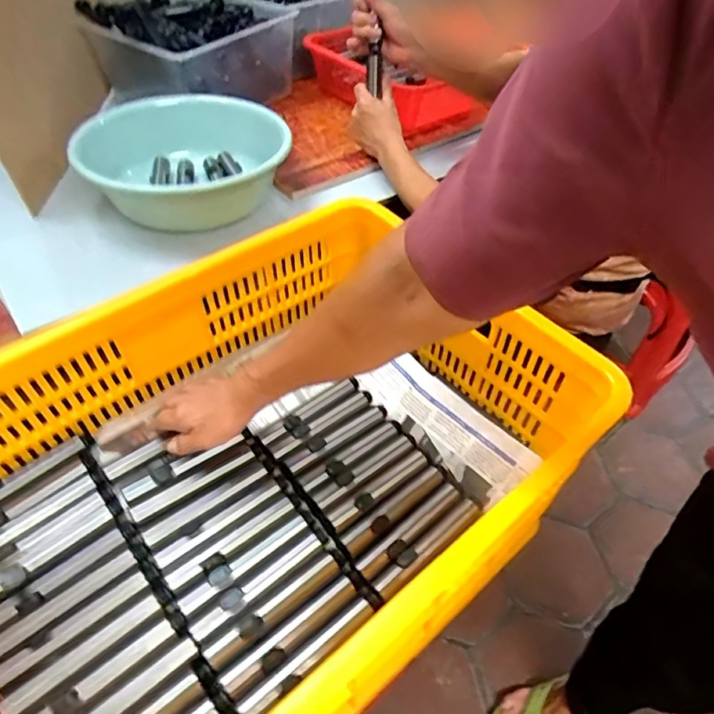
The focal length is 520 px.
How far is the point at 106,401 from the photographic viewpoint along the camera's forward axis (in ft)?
1.982

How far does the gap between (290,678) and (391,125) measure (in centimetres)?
76.2

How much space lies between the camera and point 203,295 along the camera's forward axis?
0.600 m

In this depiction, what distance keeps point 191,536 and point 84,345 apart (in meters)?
0.225

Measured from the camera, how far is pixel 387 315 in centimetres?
37.1

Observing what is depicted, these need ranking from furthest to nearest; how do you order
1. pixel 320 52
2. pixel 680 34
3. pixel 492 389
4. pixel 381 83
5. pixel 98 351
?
pixel 320 52, pixel 381 83, pixel 492 389, pixel 98 351, pixel 680 34

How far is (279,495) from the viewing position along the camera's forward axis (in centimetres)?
56.2

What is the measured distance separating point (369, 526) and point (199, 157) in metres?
0.645

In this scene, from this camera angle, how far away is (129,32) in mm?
820

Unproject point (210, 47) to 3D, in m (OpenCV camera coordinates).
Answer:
(-0.233, -0.493, 0.822)

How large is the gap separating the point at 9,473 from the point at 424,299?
502mm

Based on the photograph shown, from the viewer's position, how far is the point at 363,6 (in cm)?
75.7

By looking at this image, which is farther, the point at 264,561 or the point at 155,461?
the point at 155,461

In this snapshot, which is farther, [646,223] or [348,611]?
[348,611]

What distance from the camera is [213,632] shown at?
0.467m

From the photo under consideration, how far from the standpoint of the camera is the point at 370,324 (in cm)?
37.9

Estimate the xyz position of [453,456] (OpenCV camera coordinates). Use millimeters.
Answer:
(112, 116, 598)

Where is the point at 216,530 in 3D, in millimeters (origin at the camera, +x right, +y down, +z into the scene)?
(-144, 178, 530)

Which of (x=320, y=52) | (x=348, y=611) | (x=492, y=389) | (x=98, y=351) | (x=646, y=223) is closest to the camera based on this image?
(x=646, y=223)

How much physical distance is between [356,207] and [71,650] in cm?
56.5

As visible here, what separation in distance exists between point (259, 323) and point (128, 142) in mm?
364

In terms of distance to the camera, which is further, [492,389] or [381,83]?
[381,83]

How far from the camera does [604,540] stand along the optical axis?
1.180 m
